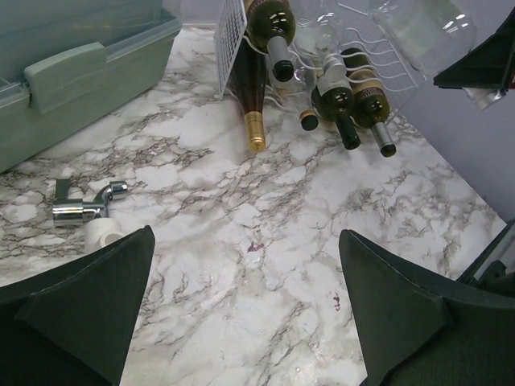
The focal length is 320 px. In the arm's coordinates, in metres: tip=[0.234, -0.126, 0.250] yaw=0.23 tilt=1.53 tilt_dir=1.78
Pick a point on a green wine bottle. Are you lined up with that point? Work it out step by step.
Green wine bottle: at (270, 28)
Going straight down, the gripper lands at: (175, 346)
Error right in the image ≈ 0.051 m
Error up in the image ≈ 0.400 m
Image right, in the arm's axes = (cos(yaw), sin(yaw)) = (cos(0.23), sin(0.23)) = (0.974, 0.228)
Image up, in the arm's axes = (-sin(yaw), cos(yaw)) = (-0.228, 0.974)
Move = error right × image right + error up × image up = 0.051 × (0.974, 0.228) + 0.400 × (-0.228, 0.974) = (-0.042, 0.401) m
Goal = tip + move = (0.234, -0.126) + (-0.042, 0.401) = (0.192, 0.275) m
Length of the move = √((-0.042)² + 0.401²) = 0.403 m
Lined up (within 0.02 m)? 0.403 ≥ 0.02, so no
